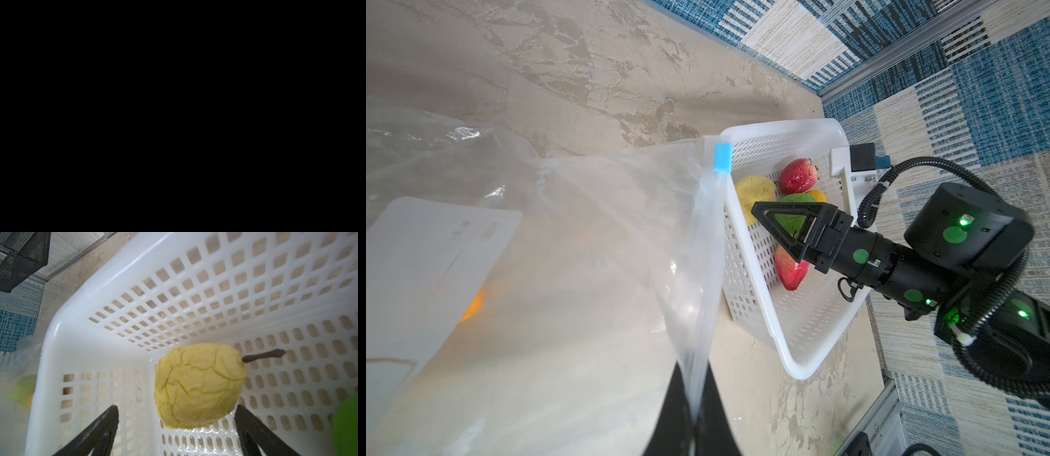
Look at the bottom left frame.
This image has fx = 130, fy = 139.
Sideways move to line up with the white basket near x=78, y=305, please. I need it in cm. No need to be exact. 7cm to the left
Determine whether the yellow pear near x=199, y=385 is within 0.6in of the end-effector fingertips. no
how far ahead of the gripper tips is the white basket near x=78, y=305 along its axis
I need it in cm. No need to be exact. 4cm
